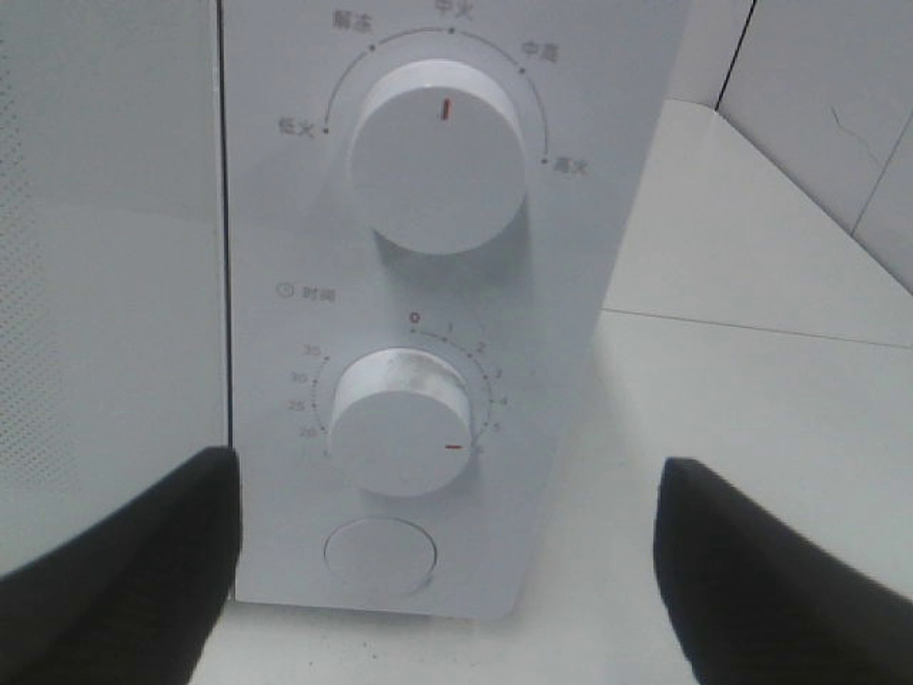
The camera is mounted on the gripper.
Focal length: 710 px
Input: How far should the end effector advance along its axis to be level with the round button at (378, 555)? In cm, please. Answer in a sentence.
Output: Along the gripper's pointing direction, the round button at (378, 555) lies ahead of the fingertips by 7.9 centimeters.
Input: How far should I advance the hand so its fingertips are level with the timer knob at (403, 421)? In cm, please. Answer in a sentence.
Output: For the fingertips to be even with the timer knob at (403, 421), the arm must advance 5.3 centimeters.
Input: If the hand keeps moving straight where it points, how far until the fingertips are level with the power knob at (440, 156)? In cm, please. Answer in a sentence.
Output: The approach-axis offset between the TCP and the power knob at (440, 156) is 4.2 centimeters.
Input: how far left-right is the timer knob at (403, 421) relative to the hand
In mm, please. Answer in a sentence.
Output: The horizontal offset in the image from the tool tip to the timer knob at (403, 421) is 12 millimeters left.
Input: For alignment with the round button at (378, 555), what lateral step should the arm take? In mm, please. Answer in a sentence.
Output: To be in line with the round button at (378, 555), the fingertips should slide 23 millimeters left.
